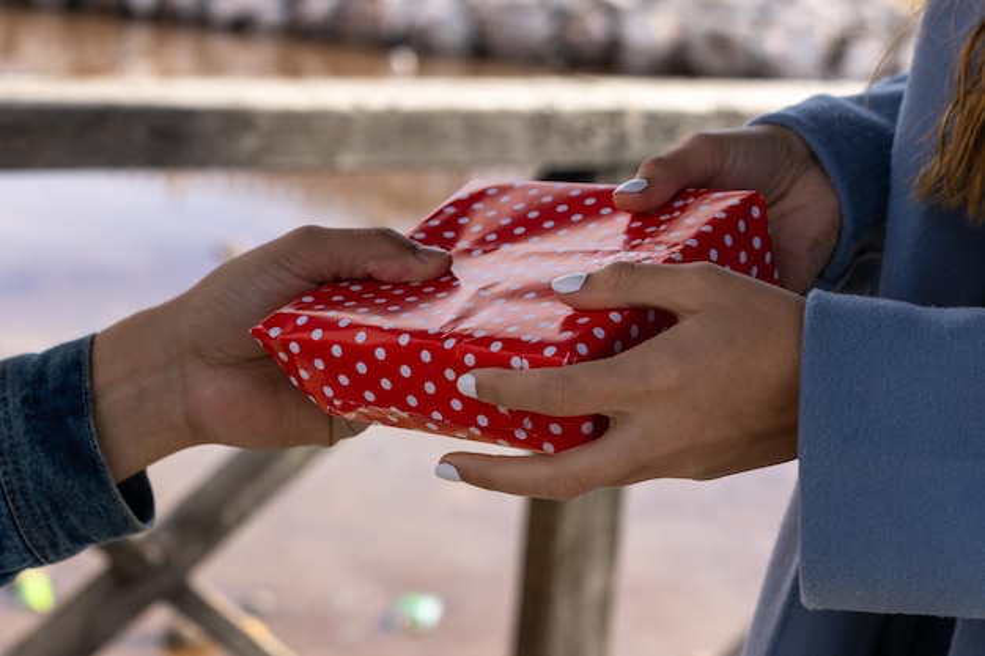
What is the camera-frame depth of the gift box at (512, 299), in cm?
119.6
